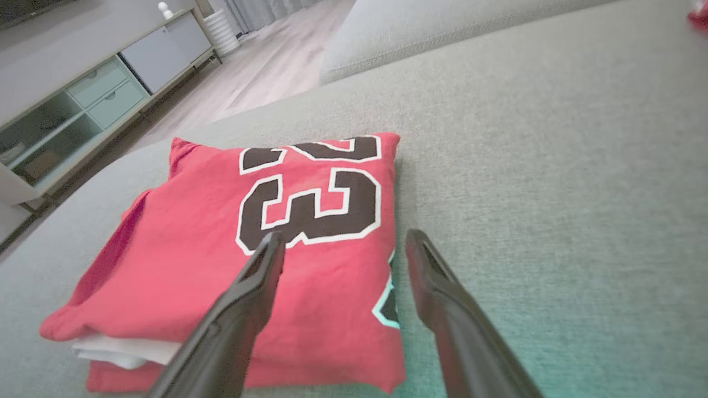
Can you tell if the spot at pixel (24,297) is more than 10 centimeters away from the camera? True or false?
true

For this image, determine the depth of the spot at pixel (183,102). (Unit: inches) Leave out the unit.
91

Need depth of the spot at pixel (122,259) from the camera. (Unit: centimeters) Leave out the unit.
19

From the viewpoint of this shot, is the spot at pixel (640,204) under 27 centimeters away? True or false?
true

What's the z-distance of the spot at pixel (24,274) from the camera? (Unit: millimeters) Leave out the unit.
310

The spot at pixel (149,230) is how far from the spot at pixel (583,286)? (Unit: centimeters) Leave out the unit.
24

